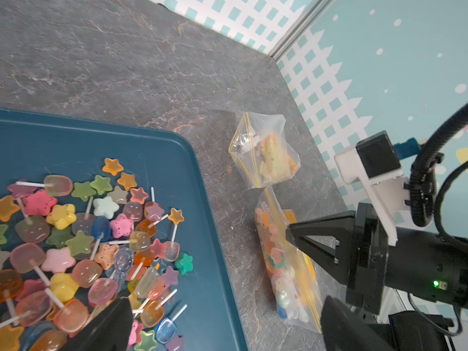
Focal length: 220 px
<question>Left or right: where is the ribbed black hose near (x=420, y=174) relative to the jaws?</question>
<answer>right</answer>
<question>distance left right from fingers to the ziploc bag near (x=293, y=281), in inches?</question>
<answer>3.7 to the right</answer>
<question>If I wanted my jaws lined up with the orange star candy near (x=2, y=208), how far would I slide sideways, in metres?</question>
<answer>0.190 to the left</answer>
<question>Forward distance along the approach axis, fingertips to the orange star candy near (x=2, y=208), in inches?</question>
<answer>3.8</answer>
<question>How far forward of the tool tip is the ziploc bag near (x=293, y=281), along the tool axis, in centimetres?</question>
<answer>14.6</answer>
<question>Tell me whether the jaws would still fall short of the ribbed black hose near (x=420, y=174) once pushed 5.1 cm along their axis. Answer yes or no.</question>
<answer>yes</answer>
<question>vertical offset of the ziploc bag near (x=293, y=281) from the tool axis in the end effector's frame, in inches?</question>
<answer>5.9 down</answer>
